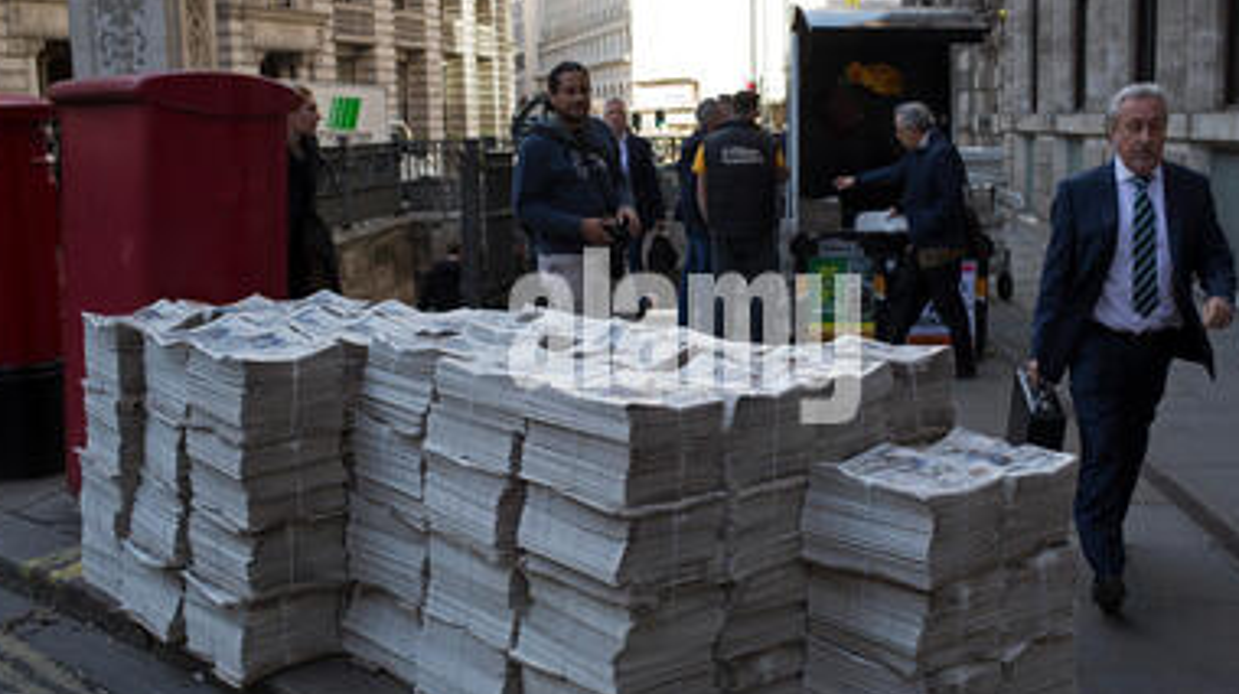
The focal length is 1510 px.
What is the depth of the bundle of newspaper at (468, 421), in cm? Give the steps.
Opposite edges: (481, 352), (480, 469)
Real size ≈ 32.0 cm
Size in the image = √((481 − 480)² + (469 − 352)²) = 117 px
Distance from the camera = focal length × real size / size in the image = 1510 × 32.0 / 117 = 413.0 cm
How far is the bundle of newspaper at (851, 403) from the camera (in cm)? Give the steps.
Opposite edges: (844, 338), (844, 459)
Real size ≈ 33.7 cm
Size in the image = 459 − 338 = 121 px
Distance from the camera = focal length × real size / size in the image = 1510 × 33.7 / 121 = 420.6 cm
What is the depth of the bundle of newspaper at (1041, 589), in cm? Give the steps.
Opposite edges: (1042, 549), (1042, 639)
Real size ≈ 25.0 cm
Size in the image = 639 − 549 = 90 px
Distance from the camera = focal length × real size / size in the image = 1510 × 25.0 / 90 = 419.4 cm
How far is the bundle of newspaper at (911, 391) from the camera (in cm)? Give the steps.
Opposite edges: (911, 345), (911, 444)
Real size ≈ 30.3 cm
Size in the image = 444 − 345 = 99 px
Distance from the camera = focal length × real size / size in the image = 1510 × 30.3 / 99 = 462.2 cm
